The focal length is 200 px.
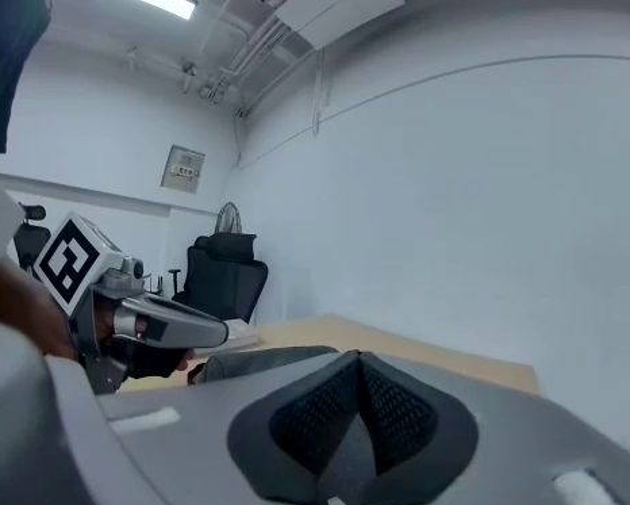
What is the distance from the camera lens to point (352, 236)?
3.579ft

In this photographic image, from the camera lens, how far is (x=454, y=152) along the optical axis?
69.2cm

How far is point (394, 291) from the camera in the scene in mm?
873

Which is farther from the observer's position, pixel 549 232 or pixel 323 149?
pixel 323 149

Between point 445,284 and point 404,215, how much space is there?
360mm

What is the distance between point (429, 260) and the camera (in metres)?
0.758

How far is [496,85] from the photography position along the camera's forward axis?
1.730 ft

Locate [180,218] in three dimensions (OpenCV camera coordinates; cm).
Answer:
(-166.1, -40.4, 238.8)

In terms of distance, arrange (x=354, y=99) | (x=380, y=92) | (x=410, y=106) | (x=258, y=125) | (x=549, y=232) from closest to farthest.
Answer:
(x=549, y=232)
(x=410, y=106)
(x=380, y=92)
(x=354, y=99)
(x=258, y=125)

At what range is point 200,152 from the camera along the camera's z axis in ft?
7.876

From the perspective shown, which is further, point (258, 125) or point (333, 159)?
point (258, 125)

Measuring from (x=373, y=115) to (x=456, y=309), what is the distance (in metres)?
1.136

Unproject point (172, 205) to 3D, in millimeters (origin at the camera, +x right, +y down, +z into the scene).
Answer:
(-1730, -553, 2297)

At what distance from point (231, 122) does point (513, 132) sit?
310.8 centimetres

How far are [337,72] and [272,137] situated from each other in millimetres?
902

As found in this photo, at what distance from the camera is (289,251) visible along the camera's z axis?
1520 millimetres

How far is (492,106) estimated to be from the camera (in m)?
0.554

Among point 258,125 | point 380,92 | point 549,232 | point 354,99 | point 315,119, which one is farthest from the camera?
point 258,125

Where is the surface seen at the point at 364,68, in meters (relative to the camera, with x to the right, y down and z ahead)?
(0.285, -1.331, 1.155)

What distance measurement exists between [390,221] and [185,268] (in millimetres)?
2535

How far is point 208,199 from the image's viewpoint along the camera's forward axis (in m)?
2.568

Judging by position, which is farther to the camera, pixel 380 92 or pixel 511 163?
pixel 380 92

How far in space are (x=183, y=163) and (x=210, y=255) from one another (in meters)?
1.863
